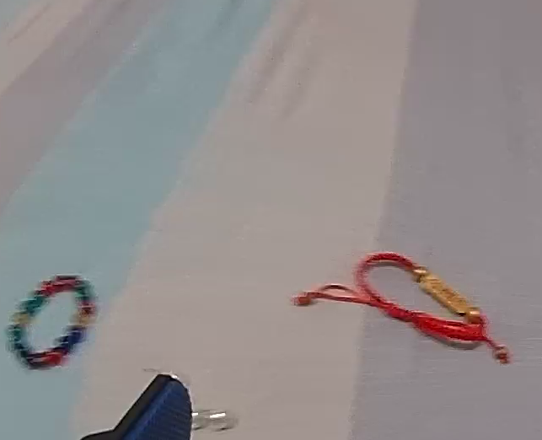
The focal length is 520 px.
Identify the one closer to the camera: the gold bar at (447, 296) or point (386, 8).
Answer:
The gold bar at (447, 296)
Tell me how far into the scene point (491, 414) sits, measured from the camera. Give it in mm.
Answer:
212 millimeters
What's the range from the camera to point (24, 105) (mm)?
Answer:
482 millimeters
Check if point (136, 89) is closer to camera than point (439, 406). (Y/N)
Answer:
N
